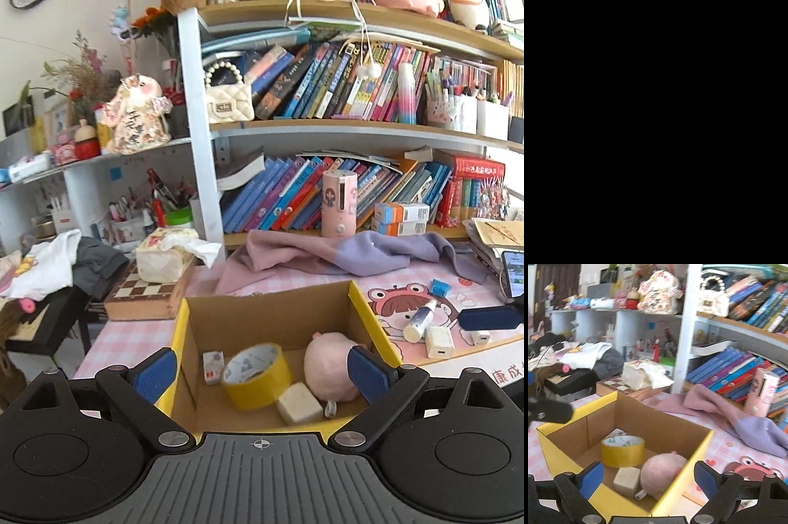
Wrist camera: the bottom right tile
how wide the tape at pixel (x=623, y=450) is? 0.083 m.
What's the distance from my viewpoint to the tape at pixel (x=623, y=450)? 0.349 m.
